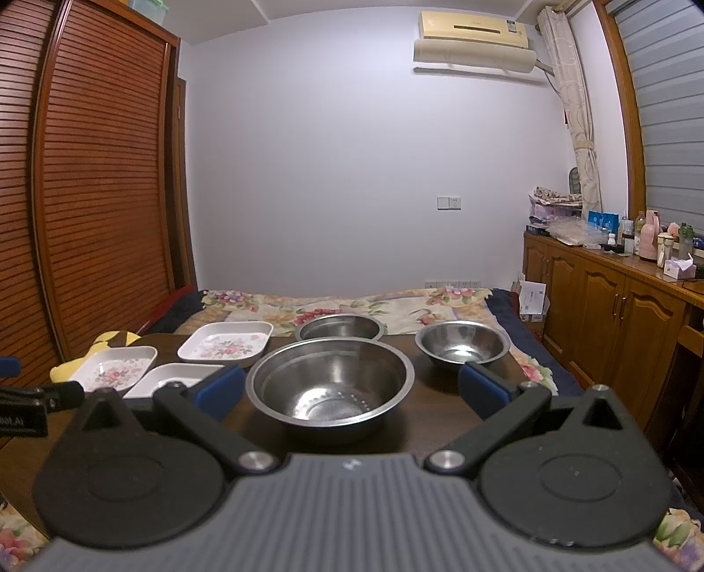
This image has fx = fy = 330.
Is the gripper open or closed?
The gripper is open, with its two fingers wide apart.

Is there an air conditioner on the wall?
Yes, there is an air conditioner high on the wall.

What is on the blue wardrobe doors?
The wardrobe doors are reddish-brown, with horizontal slats.

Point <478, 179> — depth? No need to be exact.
Roughly 2.1 metres.

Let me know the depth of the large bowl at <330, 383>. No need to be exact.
Roughly 0.4 metres.

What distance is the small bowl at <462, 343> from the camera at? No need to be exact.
Roughly 0.5 metres.

